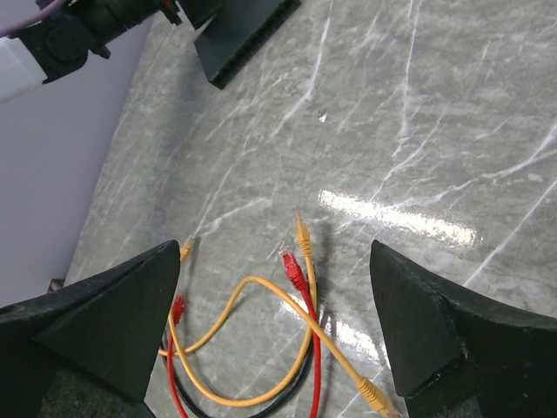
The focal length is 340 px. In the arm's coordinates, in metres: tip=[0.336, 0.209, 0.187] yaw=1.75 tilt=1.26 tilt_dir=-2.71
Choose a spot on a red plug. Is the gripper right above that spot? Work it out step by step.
Red plug: pixel (292, 269)
Going straight down, the gripper lands at: (412, 279)
Gap right in the image ~ -0.098 m
Gap up in the image ~ 0.013 m
Image right, in the arm's axes = (cos(yaw), sin(yaw)) = (cos(1.75), sin(1.75)) = (-0.178, 0.984)
Image up, in the arm's axes = (-sin(yaw), cos(yaw)) = (-0.984, -0.178)
Move = gap right * image right + gap up * image up = -0.098 * (-0.178, 0.984) + 0.013 * (-0.984, -0.178) = (0.005, -0.099) m
Goal = tip + move = (0.336, 0.209) + (0.005, -0.099) = (0.341, 0.110) m
Distance to move = sqrt(0.005**2 + (-0.099)**2) = 0.099 m
Lined up (within 0.02 m)? 0.099 >= 0.02, so no
